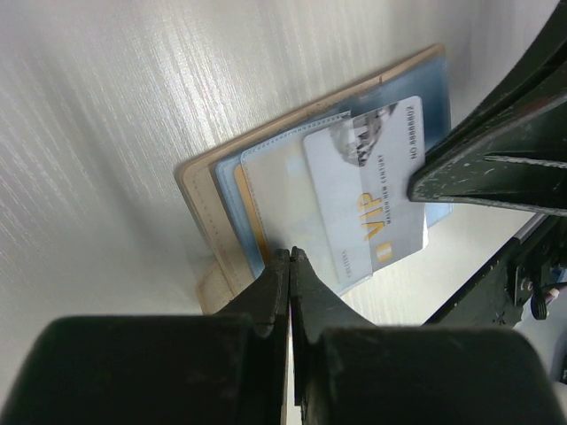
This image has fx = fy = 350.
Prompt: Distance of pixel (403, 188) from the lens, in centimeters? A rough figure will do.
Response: Roughly 17 centimeters

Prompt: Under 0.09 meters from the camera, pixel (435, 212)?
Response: No

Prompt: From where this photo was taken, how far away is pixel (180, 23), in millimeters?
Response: Roughly 111 millimeters

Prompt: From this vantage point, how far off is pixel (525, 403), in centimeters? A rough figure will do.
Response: Roughly 3 centimeters

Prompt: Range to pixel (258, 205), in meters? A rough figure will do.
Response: Roughly 0.14 meters

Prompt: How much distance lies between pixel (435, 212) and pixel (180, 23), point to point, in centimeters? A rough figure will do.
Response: Roughly 17 centimeters

